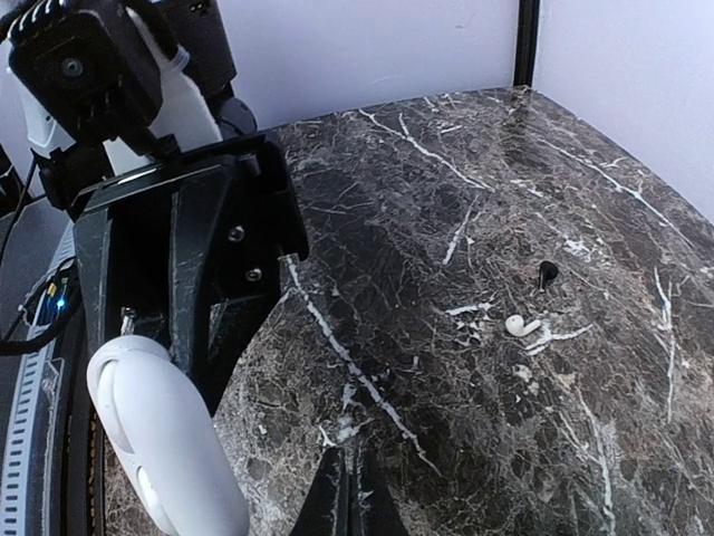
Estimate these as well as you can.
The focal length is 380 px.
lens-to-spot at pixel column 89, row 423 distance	26 centimeters
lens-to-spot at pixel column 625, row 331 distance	26 centimeters
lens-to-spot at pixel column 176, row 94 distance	13 centimeters
